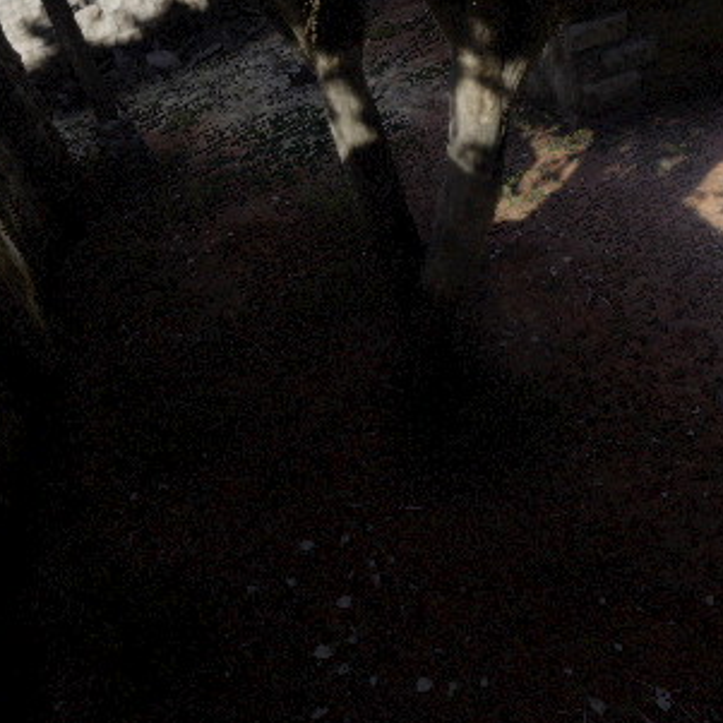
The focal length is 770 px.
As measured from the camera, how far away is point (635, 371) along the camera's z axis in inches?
297

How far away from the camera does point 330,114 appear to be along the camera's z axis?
18.7ft

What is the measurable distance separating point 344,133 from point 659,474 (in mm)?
3669

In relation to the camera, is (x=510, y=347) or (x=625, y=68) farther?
(x=625, y=68)

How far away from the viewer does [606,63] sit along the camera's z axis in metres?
10.3

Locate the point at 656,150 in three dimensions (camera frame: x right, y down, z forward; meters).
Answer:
(3.64, -2.76, 10.15)

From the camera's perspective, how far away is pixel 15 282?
9072mm

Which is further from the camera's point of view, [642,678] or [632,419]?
[632,419]

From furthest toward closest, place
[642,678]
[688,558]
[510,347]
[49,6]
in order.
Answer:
[49,6]
[510,347]
[688,558]
[642,678]

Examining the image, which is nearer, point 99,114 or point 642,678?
point 642,678

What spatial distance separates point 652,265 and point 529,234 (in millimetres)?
1436

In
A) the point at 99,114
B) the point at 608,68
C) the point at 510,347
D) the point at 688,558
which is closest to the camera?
the point at 688,558

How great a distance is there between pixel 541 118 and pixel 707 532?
6.96 m

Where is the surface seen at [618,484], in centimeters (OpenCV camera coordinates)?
(198, 90, 677)

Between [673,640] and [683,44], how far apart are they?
7.86 m

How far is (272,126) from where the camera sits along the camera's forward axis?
13940 mm

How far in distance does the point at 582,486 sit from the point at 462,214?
2.59 metres

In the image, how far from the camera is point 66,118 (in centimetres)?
1776

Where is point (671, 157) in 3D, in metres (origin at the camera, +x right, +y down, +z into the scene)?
(3.73, -2.61, 9.95)

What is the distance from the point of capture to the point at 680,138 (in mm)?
10161

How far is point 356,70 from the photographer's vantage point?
5470 millimetres

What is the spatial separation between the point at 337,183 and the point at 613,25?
414cm

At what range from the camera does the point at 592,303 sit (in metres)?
8.34
